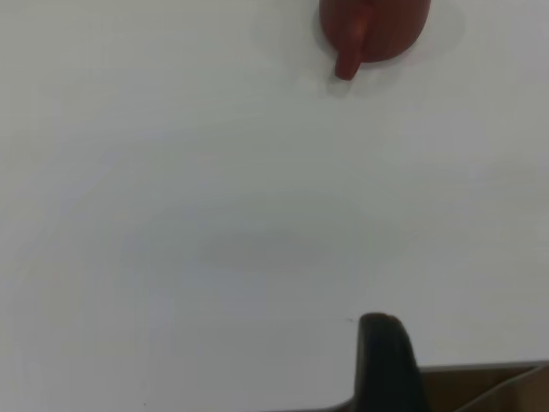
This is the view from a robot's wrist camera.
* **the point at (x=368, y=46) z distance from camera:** 54.8 cm
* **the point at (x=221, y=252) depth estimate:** 49.5 cm
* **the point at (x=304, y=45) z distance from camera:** 58.0 cm
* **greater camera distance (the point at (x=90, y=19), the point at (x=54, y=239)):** the point at (x=90, y=19)
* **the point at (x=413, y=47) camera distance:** 57.9 cm
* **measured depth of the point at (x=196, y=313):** 47.5 cm
